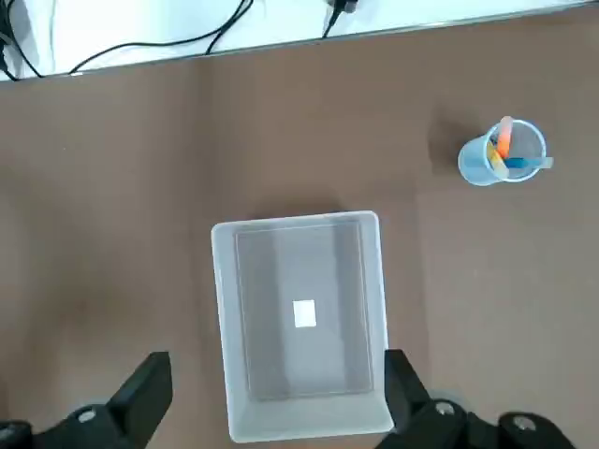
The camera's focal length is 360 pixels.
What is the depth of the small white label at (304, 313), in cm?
61.3
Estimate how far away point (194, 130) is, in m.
0.61
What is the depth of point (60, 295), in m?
0.62
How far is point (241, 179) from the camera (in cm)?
60.9
